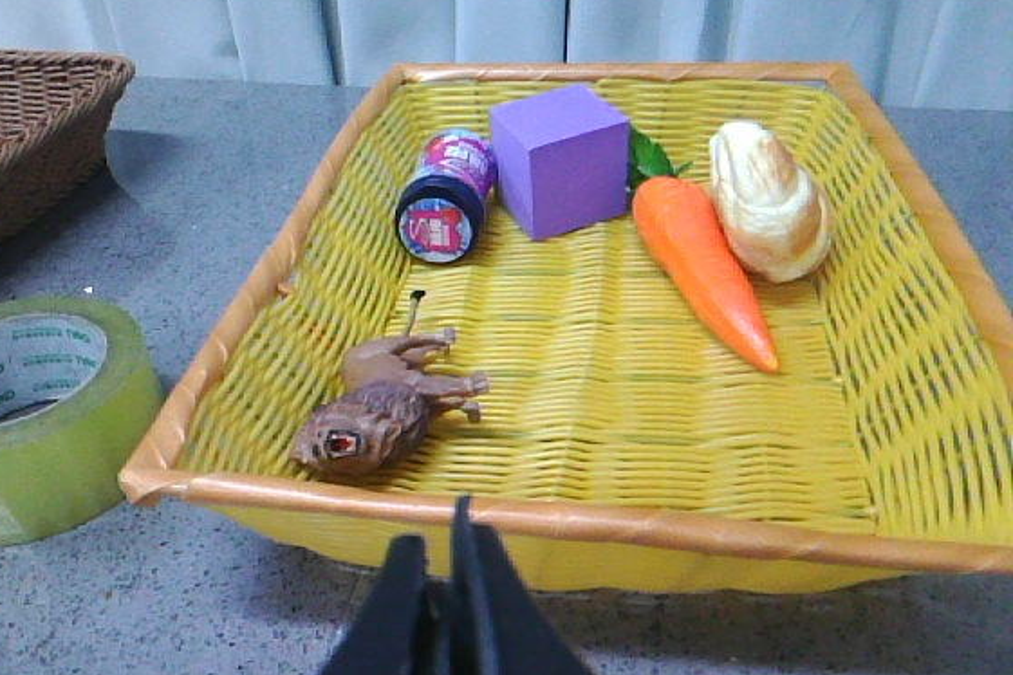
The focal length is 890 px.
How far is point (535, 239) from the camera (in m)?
0.51
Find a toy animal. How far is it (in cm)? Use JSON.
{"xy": [383, 414], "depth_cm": 33.9}
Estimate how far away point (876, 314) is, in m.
0.39
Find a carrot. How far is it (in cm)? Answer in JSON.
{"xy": [706, 269], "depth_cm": 42.8}
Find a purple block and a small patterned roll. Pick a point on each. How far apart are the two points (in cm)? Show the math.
Purple block: pixel (562, 134), depth ≈ 47.7 cm
Small patterned roll: pixel (448, 197), depth ≈ 46.7 cm
Offset in the image plane ≈ 7.1 cm
Depth offset = 47.7 - 46.7 = 1.0 cm
Straight-line distance = √(offset in the image plane² + depth offset²) = √(7.1² + 1.0²) = 7.2 cm
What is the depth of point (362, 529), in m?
0.28
